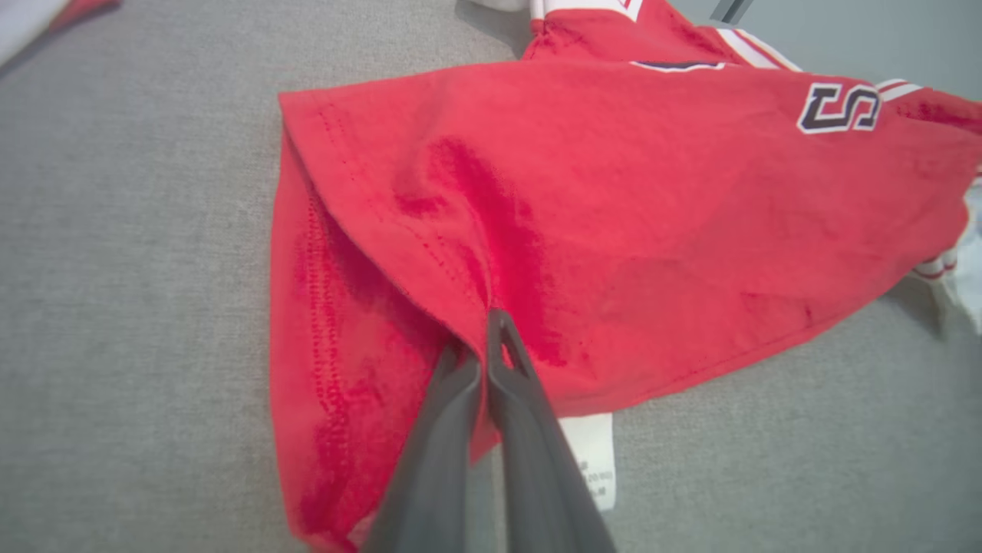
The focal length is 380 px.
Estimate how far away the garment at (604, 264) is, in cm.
14.7
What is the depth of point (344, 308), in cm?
12.1
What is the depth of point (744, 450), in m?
0.142
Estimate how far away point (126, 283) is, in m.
0.112
